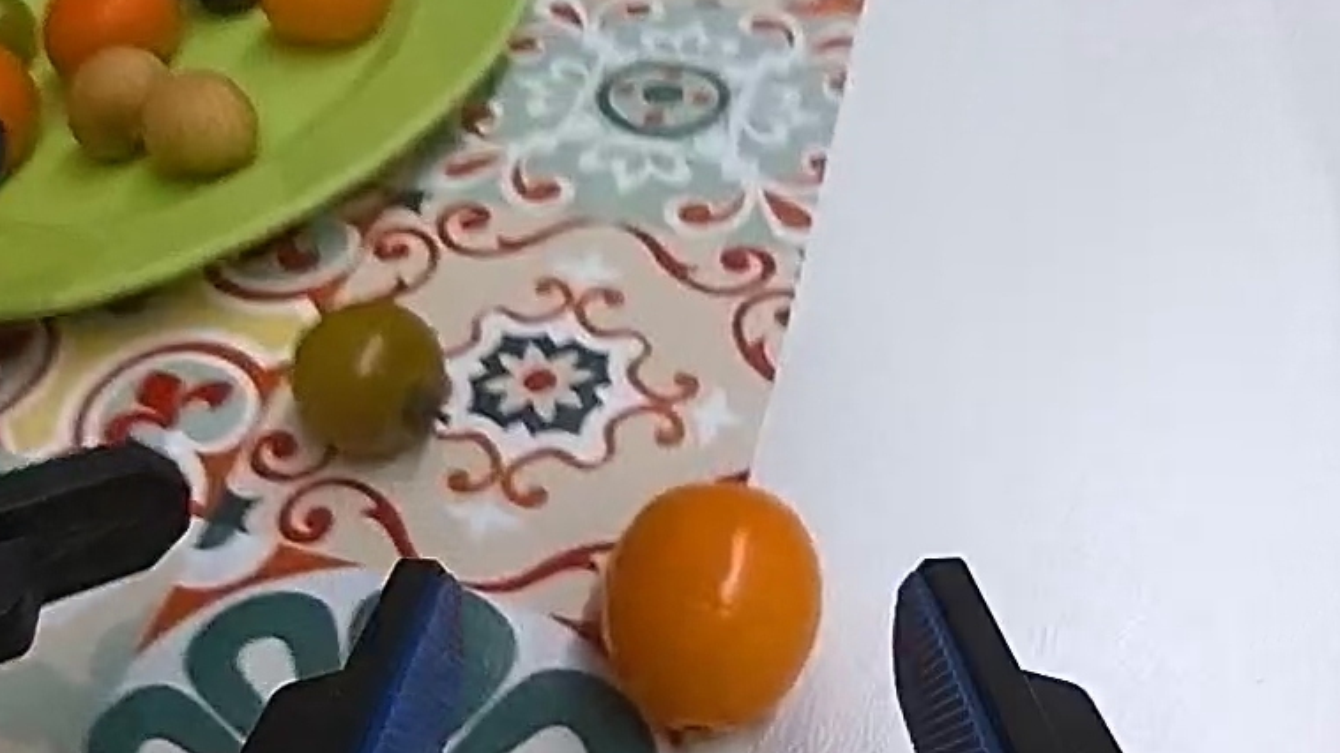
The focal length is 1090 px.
Quick check: the orange wider than 80 millimeters? Write 1 for yes and 0 for no.
=> 0
From this vantage point, how far off is the orange (millimetres)?
=> 145 millimeters
